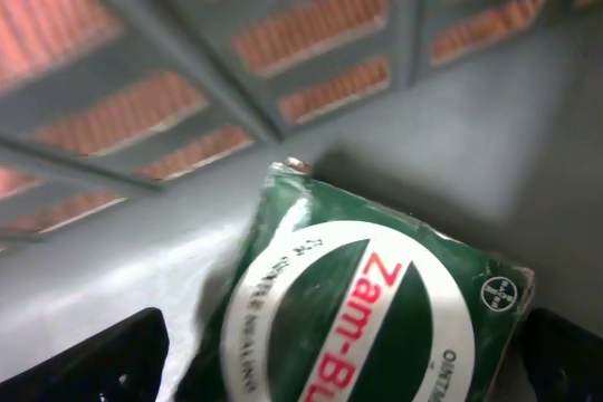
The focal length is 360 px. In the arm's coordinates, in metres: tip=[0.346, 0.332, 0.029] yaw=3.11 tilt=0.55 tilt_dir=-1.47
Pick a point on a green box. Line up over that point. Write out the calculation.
Green box: at (361, 302)
Spot straight below the gripper: (337, 330)
Error right in the image ≈ 0.006 m
Error up in the image ≈ 0.011 m
Image right, in the arm's axes = (cos(yaw), sin(yaw)) = (cos(3.11), sin(3.11)) = (-1.000, 0.032)
Image up, in the arm's axes = (-sin(yaw), cos(yaw)) = (-0.032, -1.000)
Move = error right · image right + error up · image up = 0.006 · (-1.000, 0.032) + 0.011 · (-0.032, -1.000) = (-0.006, -0.011) m
New position = tip + move = (0.346, 0.332) + (-0.006, -0.011) = (0.340, 0.321) m
Length of the move = √((-0.006)² + (-0.011)²) = 0.013 m
Lined up to begin with (within 0.02 m)? 0.013 < 0.02, so yes
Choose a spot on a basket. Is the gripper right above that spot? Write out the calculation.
Basket: at (204, 67)
Spot straight below the gripper: (337, 330)
Error right in the image ≈ -0.019 m
Error up in the image ≈ 0.051 m
Image right, in the arm's axes = (cos(yaw), sin(yaw)) = (cos(3.11), sin(3.11)) = (-1.000, 0.032)
Image up, in the arm's axes = (-sin(yaw), cos(yaw)) = (-0.032, -1.000)
Move = error right · image right + error up · image up = -0.019 · (-1.000, 0.032) + 0.051 · (-0.032, -1.000) = (0.017, -0.052) m
New position = tip + move = (0.346, 0.332) + (0.017, -0.052) = (0.363, 0.280) m
Length of the move = √(0.017² + (-0.052)²) = 0.055 m
Lined up (within 0.02 m)? 0.055 ≥ 0.02, so no
